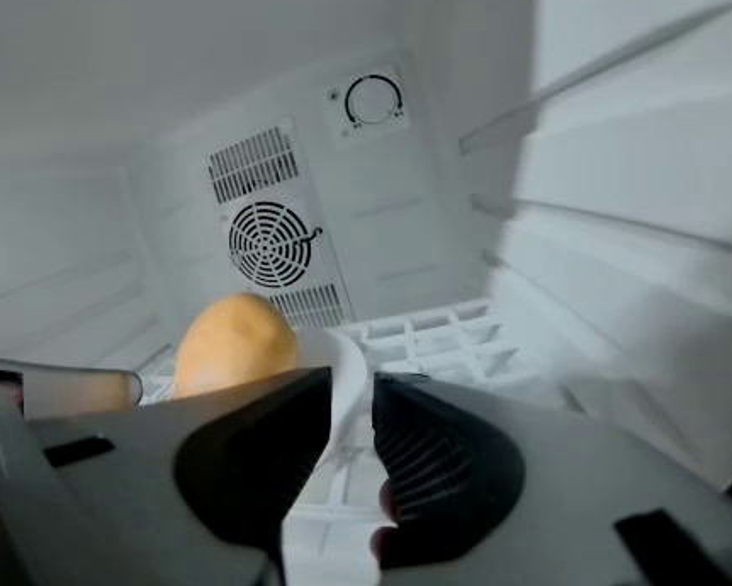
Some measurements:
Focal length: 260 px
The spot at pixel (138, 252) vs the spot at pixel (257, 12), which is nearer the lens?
The spot at pixel (257, 12).
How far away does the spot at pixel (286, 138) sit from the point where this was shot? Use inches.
7.0 in.
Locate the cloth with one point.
Not visible.
